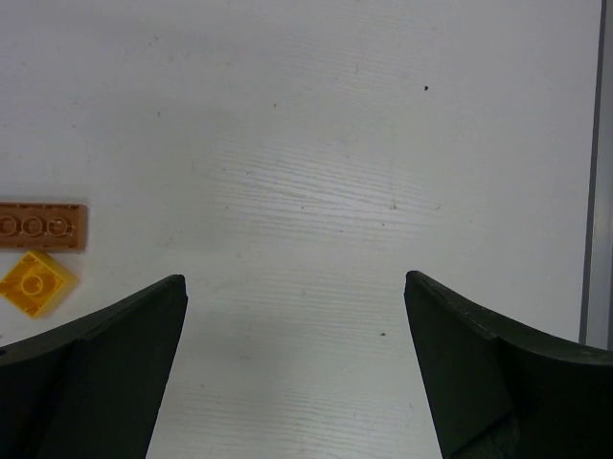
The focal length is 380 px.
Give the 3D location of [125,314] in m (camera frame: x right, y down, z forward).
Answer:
(-0.049, 0.022, 0.102)

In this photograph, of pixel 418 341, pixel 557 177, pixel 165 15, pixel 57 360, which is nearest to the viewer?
pixel 57 360

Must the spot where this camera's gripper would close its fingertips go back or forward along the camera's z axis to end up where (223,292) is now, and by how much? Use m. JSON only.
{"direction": "forward", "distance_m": 0.131}

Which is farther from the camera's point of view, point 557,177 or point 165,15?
point 557,177

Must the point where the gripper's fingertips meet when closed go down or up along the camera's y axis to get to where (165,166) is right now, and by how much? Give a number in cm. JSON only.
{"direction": "up", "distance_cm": 6.8}

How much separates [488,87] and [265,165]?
20.6 cm

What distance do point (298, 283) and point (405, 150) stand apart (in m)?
0.14

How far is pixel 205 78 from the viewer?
0.29 meters

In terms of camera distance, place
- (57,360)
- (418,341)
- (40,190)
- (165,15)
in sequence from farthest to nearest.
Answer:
(165,15) > (40,190) > (418,341) > (57,360)

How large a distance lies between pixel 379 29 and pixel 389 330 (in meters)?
0.25

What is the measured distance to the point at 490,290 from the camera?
1.027ft

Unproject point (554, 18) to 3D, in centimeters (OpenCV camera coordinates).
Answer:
(22.4, -19.5, 34.2)

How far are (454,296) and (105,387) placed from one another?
0.10 metres

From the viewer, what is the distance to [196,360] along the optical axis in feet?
0.90

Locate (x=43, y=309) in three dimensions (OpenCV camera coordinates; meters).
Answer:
(-0.173, 0.050, 0.244)

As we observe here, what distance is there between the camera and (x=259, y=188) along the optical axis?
29.0 centimetres

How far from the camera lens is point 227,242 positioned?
28.3 centimetres

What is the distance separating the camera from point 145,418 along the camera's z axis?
111 millimetres

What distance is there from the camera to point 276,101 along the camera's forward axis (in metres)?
0.30

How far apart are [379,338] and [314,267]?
7.6 cm

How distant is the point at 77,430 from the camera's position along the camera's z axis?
80 millimetres

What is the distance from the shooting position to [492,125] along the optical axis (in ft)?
1.06

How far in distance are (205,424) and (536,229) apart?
31.0 centimetres

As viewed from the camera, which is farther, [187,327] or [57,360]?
[187,327]

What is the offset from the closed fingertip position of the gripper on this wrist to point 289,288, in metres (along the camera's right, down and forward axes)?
(-0.009, 0.023, 0.139)

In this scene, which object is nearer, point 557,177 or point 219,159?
point 219,159

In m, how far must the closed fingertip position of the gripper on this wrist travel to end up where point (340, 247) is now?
0.15
